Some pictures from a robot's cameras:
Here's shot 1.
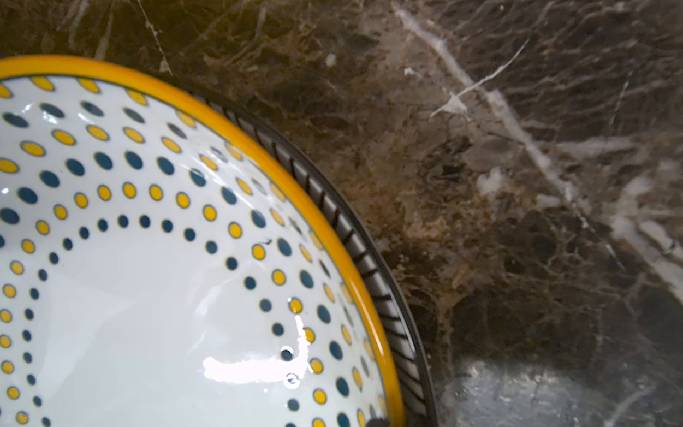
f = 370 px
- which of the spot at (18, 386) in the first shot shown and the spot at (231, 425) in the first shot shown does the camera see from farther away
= spot at (18, 386) in the first shot shown
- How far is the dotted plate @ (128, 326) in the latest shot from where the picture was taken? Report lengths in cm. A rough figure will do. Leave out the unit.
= 15
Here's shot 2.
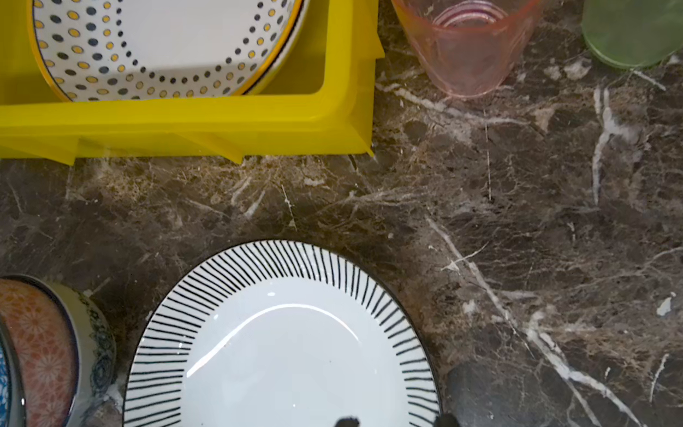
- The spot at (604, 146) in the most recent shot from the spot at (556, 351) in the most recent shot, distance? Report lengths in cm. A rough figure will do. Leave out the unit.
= 12
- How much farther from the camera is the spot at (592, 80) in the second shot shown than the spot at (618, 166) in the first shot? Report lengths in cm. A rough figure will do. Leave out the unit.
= 12
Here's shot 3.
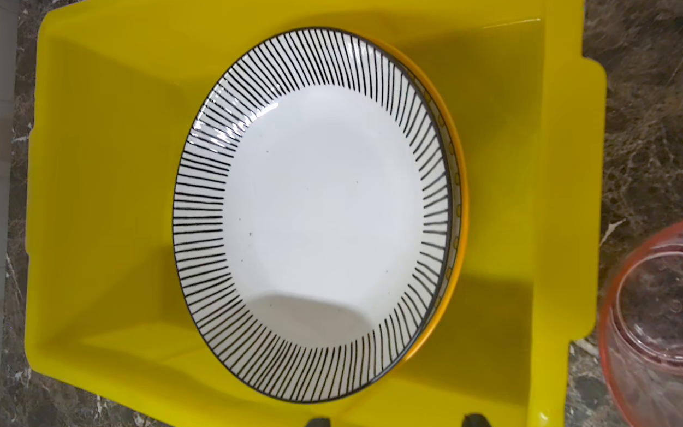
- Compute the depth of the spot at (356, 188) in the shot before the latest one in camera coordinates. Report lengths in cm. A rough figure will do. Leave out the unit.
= 26
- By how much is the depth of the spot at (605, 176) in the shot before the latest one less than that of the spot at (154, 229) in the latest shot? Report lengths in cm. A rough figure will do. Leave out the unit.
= 17
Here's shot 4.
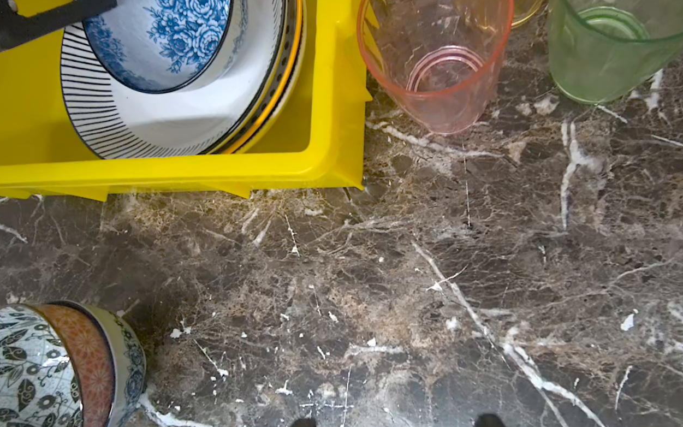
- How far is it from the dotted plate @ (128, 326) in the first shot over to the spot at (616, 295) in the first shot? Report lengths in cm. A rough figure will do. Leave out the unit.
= 17
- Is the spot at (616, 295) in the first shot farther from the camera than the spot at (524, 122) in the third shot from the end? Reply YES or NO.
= NO
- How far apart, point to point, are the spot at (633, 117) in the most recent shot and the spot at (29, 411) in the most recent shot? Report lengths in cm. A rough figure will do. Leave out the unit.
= 49
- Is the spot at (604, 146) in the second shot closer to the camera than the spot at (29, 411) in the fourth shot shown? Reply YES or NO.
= YES
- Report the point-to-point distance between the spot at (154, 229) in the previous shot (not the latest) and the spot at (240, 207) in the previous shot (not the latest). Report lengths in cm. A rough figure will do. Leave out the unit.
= 13
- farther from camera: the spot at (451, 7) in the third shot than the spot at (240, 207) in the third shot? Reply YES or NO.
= NO
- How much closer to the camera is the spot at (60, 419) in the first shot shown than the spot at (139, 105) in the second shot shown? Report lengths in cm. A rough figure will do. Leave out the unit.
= 3
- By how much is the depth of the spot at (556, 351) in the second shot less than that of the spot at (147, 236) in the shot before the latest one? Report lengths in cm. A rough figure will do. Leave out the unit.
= 16
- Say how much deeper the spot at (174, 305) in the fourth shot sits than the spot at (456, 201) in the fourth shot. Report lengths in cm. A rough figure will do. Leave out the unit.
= 8
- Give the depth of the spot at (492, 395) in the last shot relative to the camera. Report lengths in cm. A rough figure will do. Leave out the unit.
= 23
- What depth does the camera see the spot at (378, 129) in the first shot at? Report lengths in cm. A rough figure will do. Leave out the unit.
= 13
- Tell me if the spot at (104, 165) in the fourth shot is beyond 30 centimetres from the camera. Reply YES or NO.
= NO
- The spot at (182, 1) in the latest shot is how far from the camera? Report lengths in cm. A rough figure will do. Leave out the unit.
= 29
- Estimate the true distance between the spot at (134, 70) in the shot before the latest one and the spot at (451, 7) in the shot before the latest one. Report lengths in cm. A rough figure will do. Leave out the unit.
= 28
